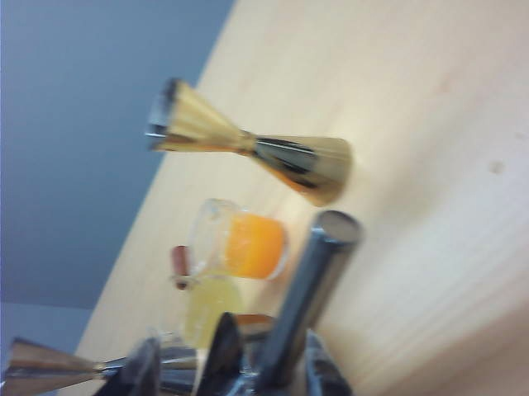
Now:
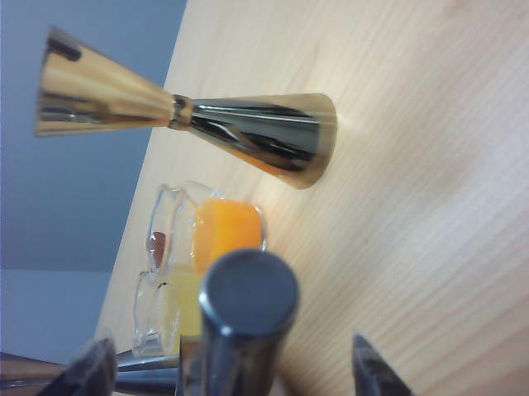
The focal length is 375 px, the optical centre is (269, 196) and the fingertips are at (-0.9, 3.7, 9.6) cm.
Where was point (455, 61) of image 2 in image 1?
[442, 122]
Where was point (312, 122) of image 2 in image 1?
[333, 157]
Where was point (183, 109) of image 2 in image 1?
[246, 140]
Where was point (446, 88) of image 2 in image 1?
[435, 140]
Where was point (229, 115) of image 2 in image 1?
[277, 147]
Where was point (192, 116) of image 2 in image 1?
[253, 146]
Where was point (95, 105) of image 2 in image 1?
[196, 135]
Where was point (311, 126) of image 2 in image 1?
[333, 160]
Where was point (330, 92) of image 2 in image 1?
[348, 138]
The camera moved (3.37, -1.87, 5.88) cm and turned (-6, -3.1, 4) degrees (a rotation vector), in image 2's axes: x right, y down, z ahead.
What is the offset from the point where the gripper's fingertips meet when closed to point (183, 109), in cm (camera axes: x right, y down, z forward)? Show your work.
Same point in image 1: (246, 140)
Lens distortion: small
With the camera's turn undone = (246, 140) rotated by (6, 3.1, -4) degrees = (261, 100)
Disparity in x = 261 - 183 = 78 px
Pixels from centre = 261 - 269 = -8 px
Depth = (focal length * move right - pixels from centre * move ahead) / disparity = (375 * 3.37 - (-8) * 5.88) / 78 = (1263.75 - (-47.04)) / 78 = 1310.79 / 78 = 16.8 cm
Right of the camera = (x - centre x) * depth / focal length = (183 - 269) * 16.8 / 375 = -3.9 cm
Down from the camera = (y - centre y) * depth / focal length = (109 - 196) * 16.8 / 375 = -3.9 cm
From the fingertips = (right, down, depth) - fingertips = (-3.9, -3.9, 16.8) - (-0.9, 3.7, 9.6) = (-3.0, -7.6, 7.2) cm
Between the fingers? no
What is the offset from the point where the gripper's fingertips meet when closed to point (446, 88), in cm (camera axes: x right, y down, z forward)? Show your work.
Same point in image 1: (435, 140)
Lens distortion: small
With the camera's turn undone = (435, 140) rotated by (6, 3.1, -4) degrees = (458, 84)
Disparity in x = 458 - 446 = 12 px
Pixels from centre = 458 - 269 = 189 px
Depth = (focal length * move right - pixels from centre * move ahead) / disparity = (375 * 3.37 - 189 * 5.88) / 12 = (1263.75 - 1111.32) / 12 = 152.43 / 12 = 12.7 cm
Right of the camera = (x - centre x) * depth / focal length = (446 - 269) * 12.7 / 375 = 6.0 cm
Down from the camera = (y - centre y) * depth / focal length = (88 - 196) * 12.7 / 375 = -3.7 cm
From the fingertips = (right, down, depth) - fingertips = (6.0, -3.7, 12.7) - (-0.9, 3.7, 9.6) = (6.9, -7.4, 3.1) cm
Between the fingers? no
